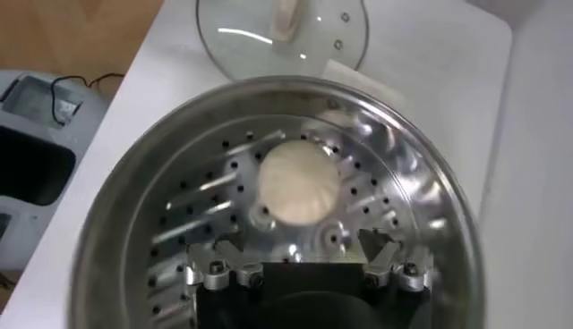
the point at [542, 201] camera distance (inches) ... 16
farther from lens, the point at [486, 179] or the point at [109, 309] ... point at [486, 179]
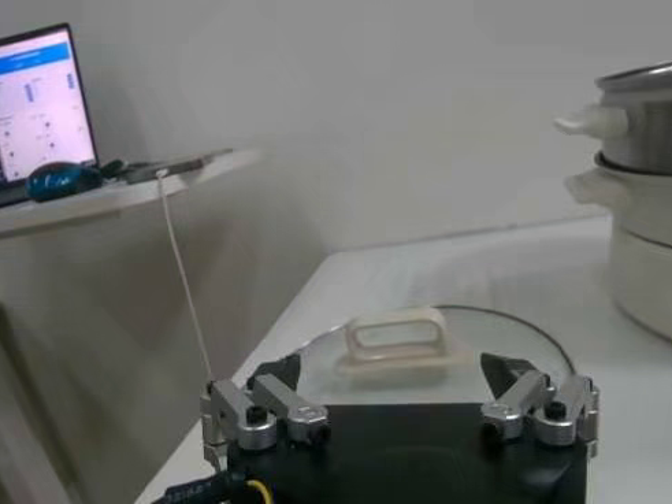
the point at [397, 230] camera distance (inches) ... 31
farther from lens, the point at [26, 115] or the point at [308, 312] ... point at [26, 115]
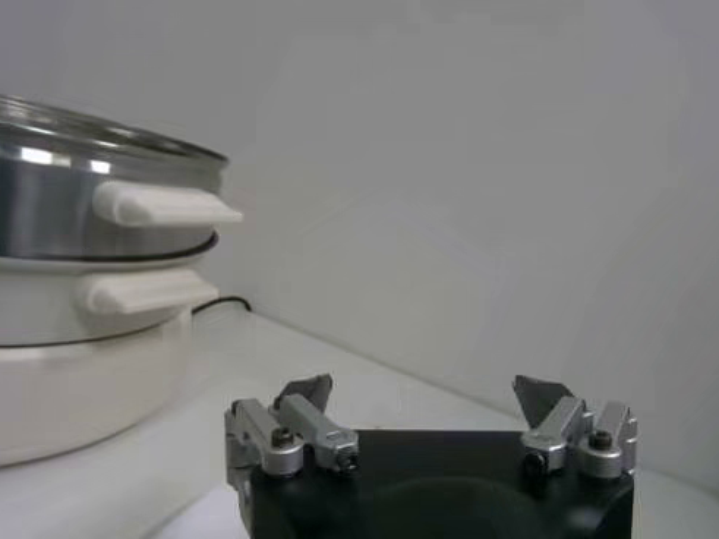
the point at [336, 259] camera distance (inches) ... 26
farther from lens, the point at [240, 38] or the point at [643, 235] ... point at [240, 38]
